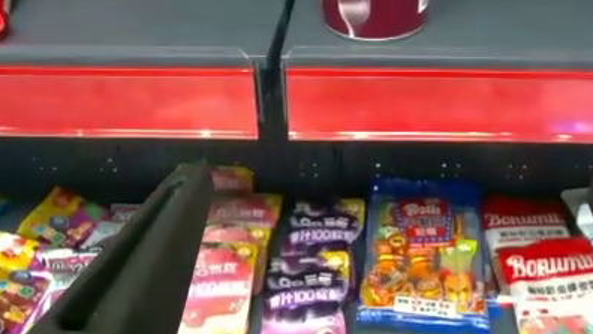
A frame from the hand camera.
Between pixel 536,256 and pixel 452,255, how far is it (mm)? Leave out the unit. 105
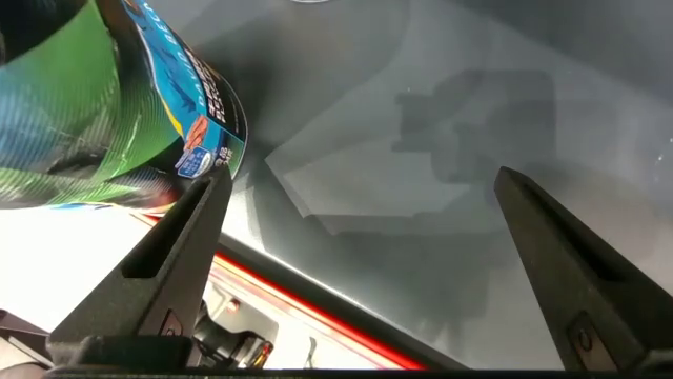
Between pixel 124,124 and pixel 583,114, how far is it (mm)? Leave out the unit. 161
